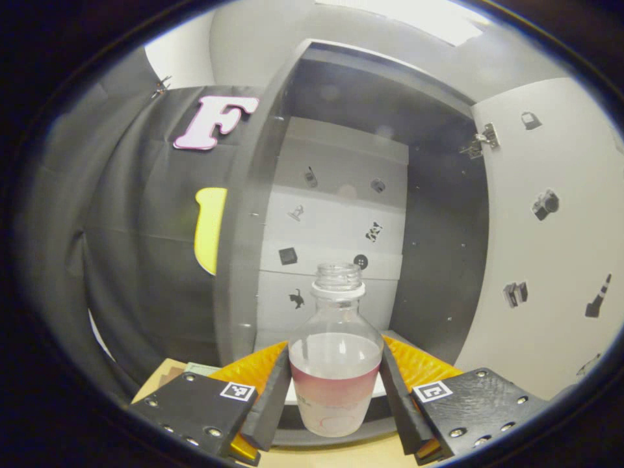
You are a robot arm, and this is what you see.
What distance separates the point at x=274, y=314 from the open cabinet at pixel x=337, y=214, in millimeters? -> around 314 millimeters
closer to camera: the open cabinet at pixel x=337, y=214 or the point at x=229, y=312? -> the point at x=229, y=312
Along the viewing direction, how far away is the bottle at pixel x=335, y=364, in millimeters? -> around 90 millimeters
Tell me how far it is between the bottle at pixel x=335, y=364 and the point at x=326, y=334. I need it in millimeters. -> around 20 millimeters
Distance of the point at x=173, y=240 from the lens, in millimeters? -> around 560 millimeters
Which is closest to the camera between the point at x=326, y=334 and the point at x=479, y=156? -> the point at x=326, y=334
What is the distance between the camera and the point at x=274, y=314, in millimeters? -> around 457 millimeters
